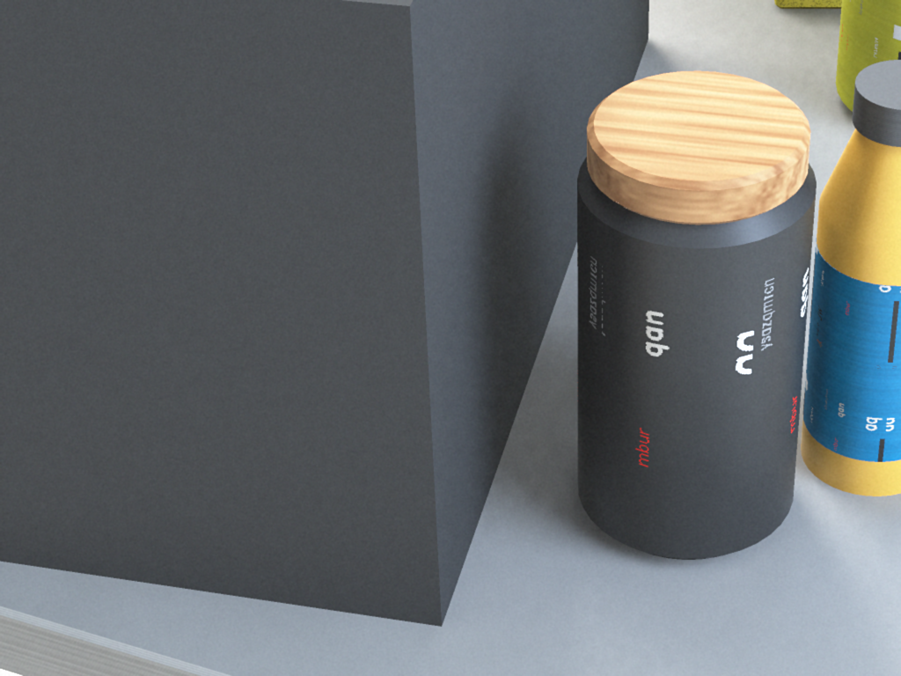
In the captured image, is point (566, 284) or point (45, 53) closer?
point (45, 53)

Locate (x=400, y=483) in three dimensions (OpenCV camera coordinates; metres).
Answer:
(-0.015, 0.044, 0.678)

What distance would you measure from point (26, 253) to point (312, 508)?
11.7 centimetres

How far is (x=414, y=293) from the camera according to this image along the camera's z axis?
63.4cm

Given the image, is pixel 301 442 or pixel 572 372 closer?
pixel 301 442

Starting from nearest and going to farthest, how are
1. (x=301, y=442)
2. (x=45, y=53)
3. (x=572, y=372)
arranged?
(x=45, y=53) → (x=301, y=442) → (x=572, y=372)

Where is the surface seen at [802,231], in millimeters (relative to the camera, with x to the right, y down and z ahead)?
(104, -31, 666)

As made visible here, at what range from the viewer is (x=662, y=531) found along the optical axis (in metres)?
0.718

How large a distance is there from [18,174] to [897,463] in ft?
0.991

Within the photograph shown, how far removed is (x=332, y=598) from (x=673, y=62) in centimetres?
36.4

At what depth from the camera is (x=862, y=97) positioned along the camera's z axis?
68.0 cm

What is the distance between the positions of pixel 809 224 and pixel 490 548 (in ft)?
0.509

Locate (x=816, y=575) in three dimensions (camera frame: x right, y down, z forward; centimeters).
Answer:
(11.7, 7.6, 72.3)

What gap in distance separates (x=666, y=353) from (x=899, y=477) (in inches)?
4.71

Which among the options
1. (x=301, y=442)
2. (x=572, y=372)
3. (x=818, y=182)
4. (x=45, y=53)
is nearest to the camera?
(x=45, y=53)

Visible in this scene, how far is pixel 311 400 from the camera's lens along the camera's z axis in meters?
0.667

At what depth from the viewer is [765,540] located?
2.418ft

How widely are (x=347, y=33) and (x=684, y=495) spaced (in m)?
0.202

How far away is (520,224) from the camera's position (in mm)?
760

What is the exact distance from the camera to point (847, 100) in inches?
36.93

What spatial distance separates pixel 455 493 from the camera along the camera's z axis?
70.7 centimetres

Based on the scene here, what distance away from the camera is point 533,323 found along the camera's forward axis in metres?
0.806
